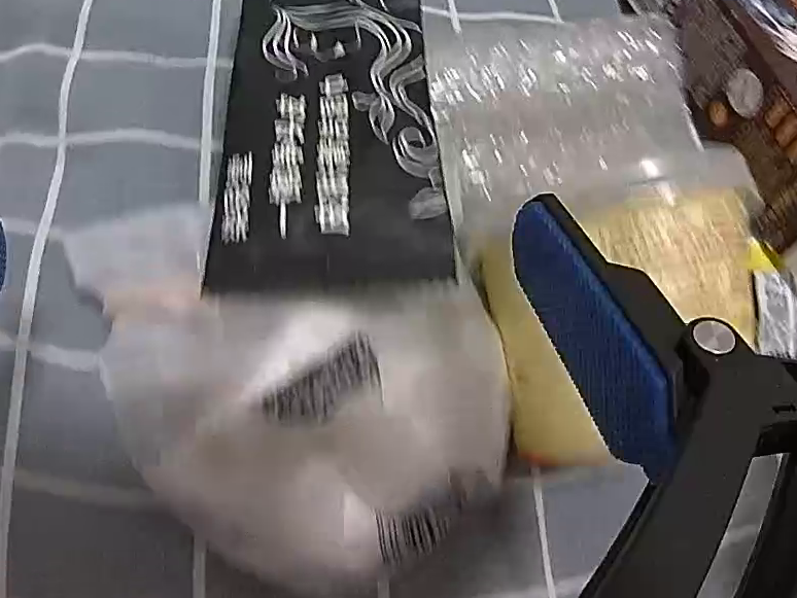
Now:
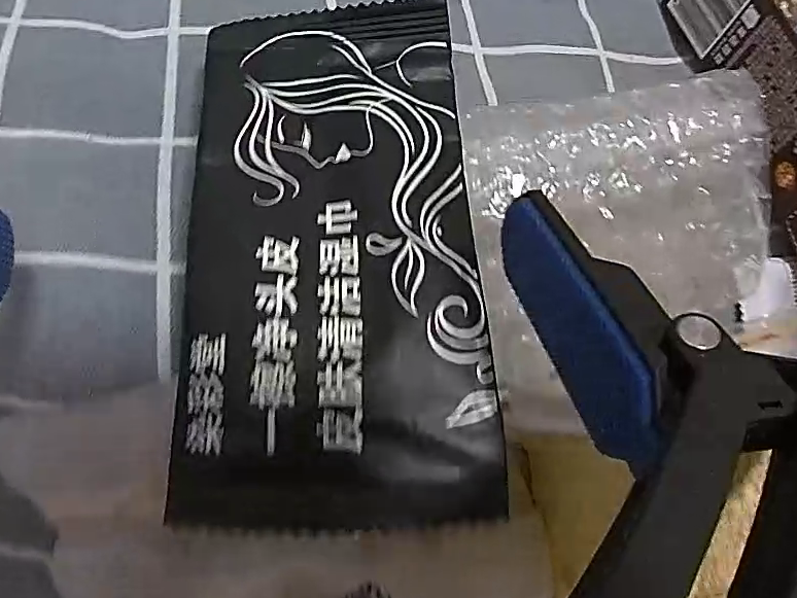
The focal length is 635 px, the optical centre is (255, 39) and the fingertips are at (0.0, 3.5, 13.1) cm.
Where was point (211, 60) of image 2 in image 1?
out of view
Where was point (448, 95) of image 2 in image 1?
[416, 16]
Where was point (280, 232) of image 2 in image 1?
[293, 92]
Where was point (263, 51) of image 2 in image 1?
out of view
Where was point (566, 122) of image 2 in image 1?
[508, 40]
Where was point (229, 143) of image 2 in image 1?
[258, 44]
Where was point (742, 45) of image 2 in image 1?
[678, 11]
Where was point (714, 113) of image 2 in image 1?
[632, 42]
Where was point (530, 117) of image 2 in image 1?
[481, 38]
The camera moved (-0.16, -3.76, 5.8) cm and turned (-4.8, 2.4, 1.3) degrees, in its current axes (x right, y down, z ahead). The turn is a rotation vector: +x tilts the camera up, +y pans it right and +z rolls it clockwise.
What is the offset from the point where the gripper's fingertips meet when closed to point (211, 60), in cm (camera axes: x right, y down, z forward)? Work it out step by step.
Same point in image 1: out of view, so can't triangulate
Depth by eye ~ 15.5 cm
Right of the camera = (x - centre x) * depth / focal length = (211 - 255) * 15.5 / 635 = -1.1 cm
Down from the camera = (y - centre y) * depth / focal length = (60 - 39) * 15.5 / 635 = 0.5 cm
From the fingertips = (right, down, depth) - fingertips = (-1.1, 0.5, 15.5) - (0.0, 3.5, 13.1) = (-1.1, -3.0, 2.4) cm
Between the fingers? no
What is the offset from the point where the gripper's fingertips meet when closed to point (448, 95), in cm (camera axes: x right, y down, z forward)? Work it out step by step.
Same point in image 1: (416, 16)
Lens distortion: small
With the camera's turn undone = (416, 16) rotated by (4.8, -2.4, -1.3) degrees = (388, -40)
Disparity in y = -40 - 95 = -135 px
Pixels from centre = -40 - 39 = -79 px
Depth = (focal length * move down - pixels from centre * move ahead) / disparity = (635 * (-3.76) - (-79) * 5.8) / (-135) = (-2387.6 - (-458.2)) / (-135) = -1929.4 / (-135) = 14.3 cm
Right of the camera ~ 4.5 cm
Down from the camera ~ 1.3 cm
From the fingertips = (right, down, depth) - fingertips = (4.5, 1.3, 14.3) - (0.0, 3.5, 13.1) = (4.5, -2.2, 1.2) cm
Between the fingers? no
